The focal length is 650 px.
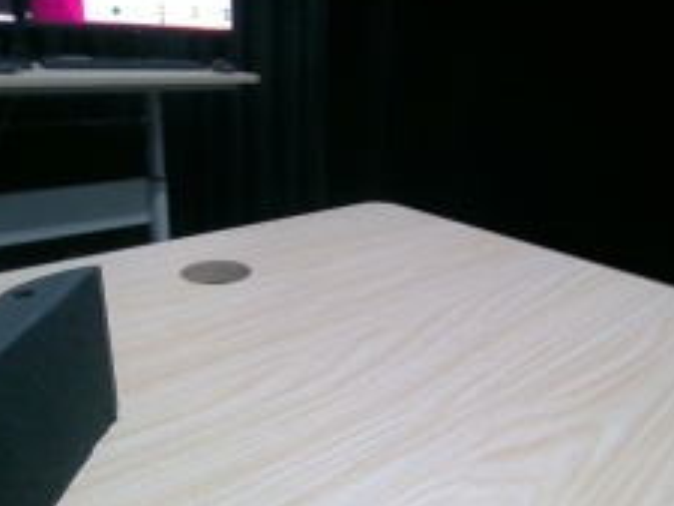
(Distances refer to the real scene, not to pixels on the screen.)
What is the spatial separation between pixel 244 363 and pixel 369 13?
1442 millimetres

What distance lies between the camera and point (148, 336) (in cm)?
37.9

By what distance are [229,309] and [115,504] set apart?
177 mm

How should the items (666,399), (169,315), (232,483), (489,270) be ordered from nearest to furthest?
(232,483)
(666,399)
(169,315)
(489,270)

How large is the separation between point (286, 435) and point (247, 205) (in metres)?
2.456

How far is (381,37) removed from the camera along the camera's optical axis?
1607 millimetres

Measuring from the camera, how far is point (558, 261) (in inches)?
20.30

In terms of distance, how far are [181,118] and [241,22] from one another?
42.8 cm

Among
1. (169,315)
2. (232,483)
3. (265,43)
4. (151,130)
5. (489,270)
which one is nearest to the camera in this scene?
(232,483)

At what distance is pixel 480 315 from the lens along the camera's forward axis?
1.369 feet

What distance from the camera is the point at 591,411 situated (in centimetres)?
31.7

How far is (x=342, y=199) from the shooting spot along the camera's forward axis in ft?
5.936

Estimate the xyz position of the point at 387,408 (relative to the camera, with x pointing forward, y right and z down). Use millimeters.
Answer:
(313, 25, 75)

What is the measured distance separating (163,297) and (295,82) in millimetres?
2371

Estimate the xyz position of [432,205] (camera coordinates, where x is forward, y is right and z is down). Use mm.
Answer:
(1828, 272, -136)

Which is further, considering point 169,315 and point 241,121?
point 241,121

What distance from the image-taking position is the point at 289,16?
101.83 inches

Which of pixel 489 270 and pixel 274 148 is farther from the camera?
pixel 274 148

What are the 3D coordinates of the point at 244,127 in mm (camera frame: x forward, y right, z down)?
(2600, -366, -501)

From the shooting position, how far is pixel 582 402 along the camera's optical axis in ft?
1.063

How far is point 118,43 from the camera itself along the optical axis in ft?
6.886

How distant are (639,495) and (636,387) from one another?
3.64 inches

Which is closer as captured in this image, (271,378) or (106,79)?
(271,378)
